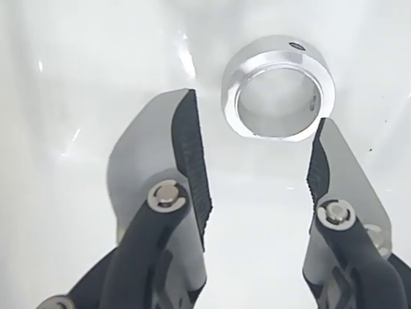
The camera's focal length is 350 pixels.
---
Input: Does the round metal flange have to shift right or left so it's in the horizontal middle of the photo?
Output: left
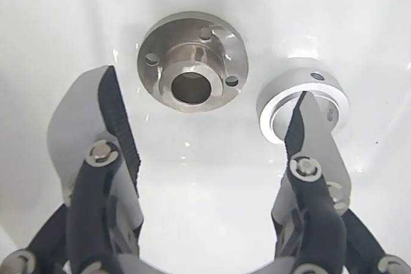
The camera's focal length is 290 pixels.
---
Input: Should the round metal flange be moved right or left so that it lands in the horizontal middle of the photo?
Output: left
